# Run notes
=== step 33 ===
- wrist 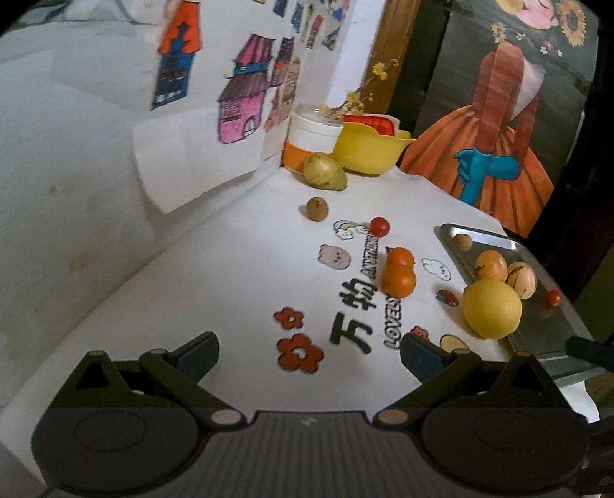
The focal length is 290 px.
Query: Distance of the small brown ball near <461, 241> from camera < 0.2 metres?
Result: no
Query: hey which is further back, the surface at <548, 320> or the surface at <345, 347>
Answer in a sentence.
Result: Given the surface at <548, 320> and the surface at <345, 347>, the farther one from the lens is the surface at <548, 320>.
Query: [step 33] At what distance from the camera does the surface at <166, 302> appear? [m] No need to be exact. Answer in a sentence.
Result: The surface at <166, 302> is at a depth of 0.18 metres.
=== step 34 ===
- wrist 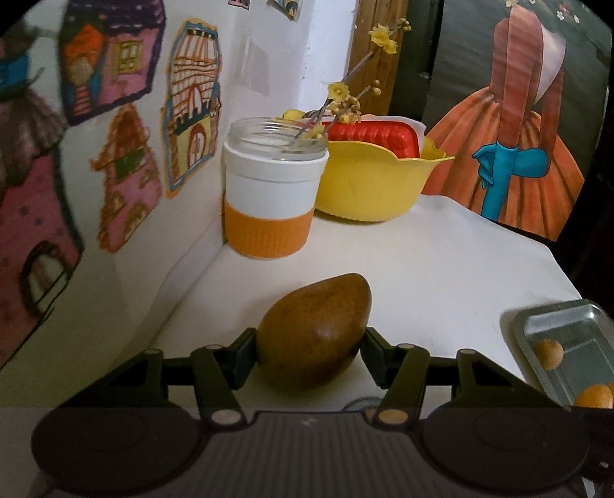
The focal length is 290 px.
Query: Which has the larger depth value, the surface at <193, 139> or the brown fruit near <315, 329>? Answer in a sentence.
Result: Between the surface at <193, 139> and the brown fruit near <315, 329>, the one lying at greater depth is the surface at <193, 139>.
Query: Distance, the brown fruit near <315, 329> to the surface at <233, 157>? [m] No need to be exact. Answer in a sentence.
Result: The 3D distance between the brown fruit near <315, 329> and the surface at <233, 157> comes to 0.14 metres.
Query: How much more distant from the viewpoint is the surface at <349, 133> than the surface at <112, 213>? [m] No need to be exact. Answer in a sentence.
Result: Depth-wise, the surface at <349, 133> exceeds the surface at <112, 213> by 0.19 metres.
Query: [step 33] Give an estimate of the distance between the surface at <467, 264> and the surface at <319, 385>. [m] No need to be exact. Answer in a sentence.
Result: The distance of the surface at <467, 264> from the surface at <319, 385> is about 0.26 metres.
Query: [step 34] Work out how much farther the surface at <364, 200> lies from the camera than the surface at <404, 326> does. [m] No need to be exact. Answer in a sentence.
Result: The depth gap between the surface at <404, 326> and the farther surface at <364, 200> is 0.07 metres.
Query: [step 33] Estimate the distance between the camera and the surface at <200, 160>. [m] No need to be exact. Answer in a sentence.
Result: The surface at <200, 160> is at a depth of 0.21 metres.
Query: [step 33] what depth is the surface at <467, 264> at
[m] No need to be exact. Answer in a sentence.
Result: Seen from the camera, the surface at <467, 264> lies at a depth of 0.32 metres.
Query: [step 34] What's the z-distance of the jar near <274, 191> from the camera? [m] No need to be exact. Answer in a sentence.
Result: The estimated depth of the jar near <274, 191> from the camera is 0.20 metres.
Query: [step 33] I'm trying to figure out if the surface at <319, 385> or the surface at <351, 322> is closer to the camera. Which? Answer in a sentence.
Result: Of the surface at <319, 385> and the surface at <351, 322>, nearest the camera position is the surface at <319, 385>.
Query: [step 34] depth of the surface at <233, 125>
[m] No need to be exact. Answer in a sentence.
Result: The distance from the camera to the surface at <233, 125> comes out to 0.20 metres.
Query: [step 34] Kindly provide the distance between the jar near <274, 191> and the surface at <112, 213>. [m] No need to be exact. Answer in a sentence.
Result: The Euclidean distance from the jar near <274, 191> to the surface at <112, 213> measures 0.13 metres.
